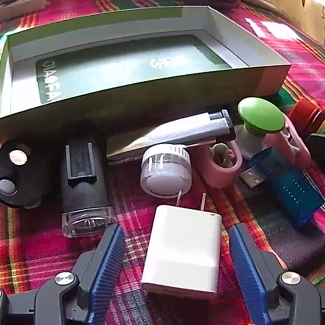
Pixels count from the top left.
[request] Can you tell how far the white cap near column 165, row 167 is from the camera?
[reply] approximately 12.9 cm
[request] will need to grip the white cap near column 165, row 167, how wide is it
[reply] approximately 2.6 cm
